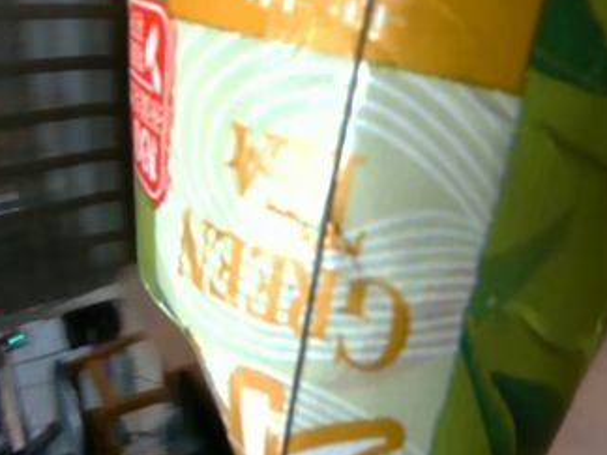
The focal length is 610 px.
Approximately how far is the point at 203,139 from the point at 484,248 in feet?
0.10

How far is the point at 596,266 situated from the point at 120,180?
1.584ft

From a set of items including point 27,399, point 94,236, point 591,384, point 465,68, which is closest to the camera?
point 465,68

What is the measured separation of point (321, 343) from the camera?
0.06 meters

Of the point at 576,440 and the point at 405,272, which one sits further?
the point at 576,440

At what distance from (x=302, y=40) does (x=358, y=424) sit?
0.04 metres

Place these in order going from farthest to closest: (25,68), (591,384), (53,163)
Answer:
(53,163) > (25,68) > (591,384)

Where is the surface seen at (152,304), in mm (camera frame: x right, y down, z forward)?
(-143, 73, 614)

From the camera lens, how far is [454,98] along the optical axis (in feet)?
0.17

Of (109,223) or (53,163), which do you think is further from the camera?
(109,223)

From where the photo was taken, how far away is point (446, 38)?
51mm

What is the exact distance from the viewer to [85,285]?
0.53 m

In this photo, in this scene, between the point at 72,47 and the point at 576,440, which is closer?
the point at 576,440

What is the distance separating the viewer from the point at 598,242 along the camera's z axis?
0.191 feet

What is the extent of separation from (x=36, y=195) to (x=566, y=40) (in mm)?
475

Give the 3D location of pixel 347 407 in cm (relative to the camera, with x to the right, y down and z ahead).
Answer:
(0.5, 1.8, 6.3)

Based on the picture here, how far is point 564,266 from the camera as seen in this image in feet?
0.19

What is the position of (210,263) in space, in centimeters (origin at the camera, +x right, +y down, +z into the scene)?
(-1.0, 0.4, 6.7)

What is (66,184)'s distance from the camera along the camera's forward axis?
48.2 cm

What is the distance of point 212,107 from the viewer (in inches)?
2.42

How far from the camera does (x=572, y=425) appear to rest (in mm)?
215

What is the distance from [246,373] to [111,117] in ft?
1.47
